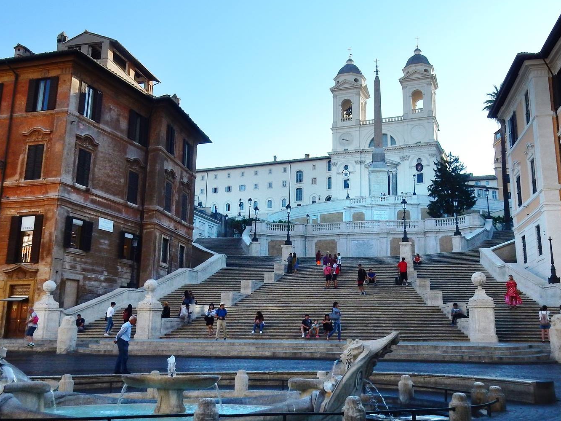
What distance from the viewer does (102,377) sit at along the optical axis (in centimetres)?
1161

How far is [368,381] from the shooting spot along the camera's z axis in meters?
8.92

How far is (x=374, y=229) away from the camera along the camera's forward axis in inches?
1816

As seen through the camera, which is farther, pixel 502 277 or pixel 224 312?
pixel 502 277

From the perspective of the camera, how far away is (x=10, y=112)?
29.9 meters

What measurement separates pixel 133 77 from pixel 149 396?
31.3 meters

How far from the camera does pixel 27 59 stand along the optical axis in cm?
2972

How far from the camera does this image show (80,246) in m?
28.8

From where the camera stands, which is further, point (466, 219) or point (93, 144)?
point (466, 219)

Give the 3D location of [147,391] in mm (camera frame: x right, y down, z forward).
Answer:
(-2530, 3436, 11006)

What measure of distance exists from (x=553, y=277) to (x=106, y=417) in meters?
22.4

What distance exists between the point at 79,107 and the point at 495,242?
29441mm

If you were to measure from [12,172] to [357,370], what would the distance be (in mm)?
25932

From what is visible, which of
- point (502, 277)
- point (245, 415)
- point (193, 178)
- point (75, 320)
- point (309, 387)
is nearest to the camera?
point (245, 415)

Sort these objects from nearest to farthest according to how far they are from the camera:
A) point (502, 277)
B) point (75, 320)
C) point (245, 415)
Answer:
point (245, 415) → point (75, 320) → point (502, 277)

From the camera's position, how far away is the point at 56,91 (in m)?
29.4

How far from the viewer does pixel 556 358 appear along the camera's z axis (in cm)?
1601

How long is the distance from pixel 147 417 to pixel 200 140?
3548cm

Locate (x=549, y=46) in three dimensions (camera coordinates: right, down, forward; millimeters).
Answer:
(12603, -7664, 26455)

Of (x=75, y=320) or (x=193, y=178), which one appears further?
(x=193, y=178)

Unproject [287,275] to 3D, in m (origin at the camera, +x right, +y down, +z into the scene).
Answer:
(0.39, 3.62, 31.79)

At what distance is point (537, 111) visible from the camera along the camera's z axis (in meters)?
27.4

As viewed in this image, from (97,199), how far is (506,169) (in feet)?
120
